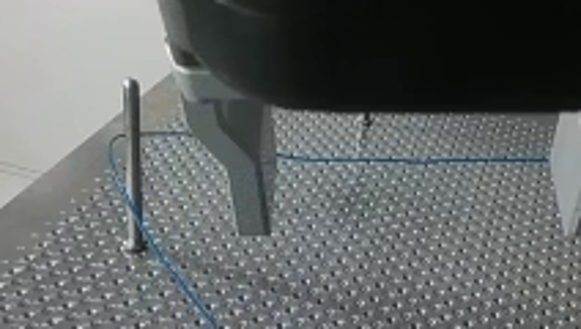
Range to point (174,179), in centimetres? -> 82.6 cm
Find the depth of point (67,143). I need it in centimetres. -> 194.4 cm
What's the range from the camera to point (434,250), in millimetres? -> 751 mm
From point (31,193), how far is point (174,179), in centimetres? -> 12.9 cm
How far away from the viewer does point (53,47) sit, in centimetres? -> 182.8 cm
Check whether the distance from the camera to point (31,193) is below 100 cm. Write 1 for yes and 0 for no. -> 1
